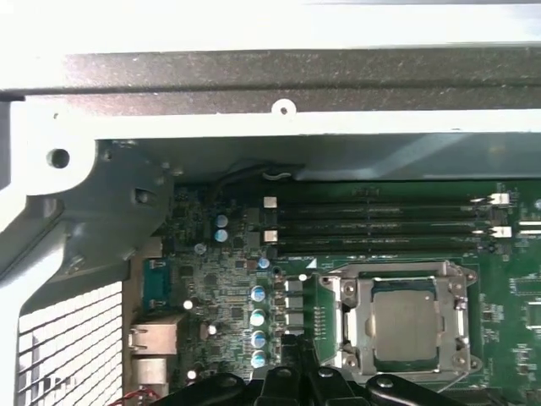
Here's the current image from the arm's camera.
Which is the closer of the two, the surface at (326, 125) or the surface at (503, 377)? surface at (326, 125)
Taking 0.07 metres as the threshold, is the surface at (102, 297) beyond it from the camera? yep
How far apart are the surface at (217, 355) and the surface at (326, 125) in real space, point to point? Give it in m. 0.187
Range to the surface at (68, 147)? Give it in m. 0.073
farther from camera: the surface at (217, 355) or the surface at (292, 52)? surface at (217, 355)
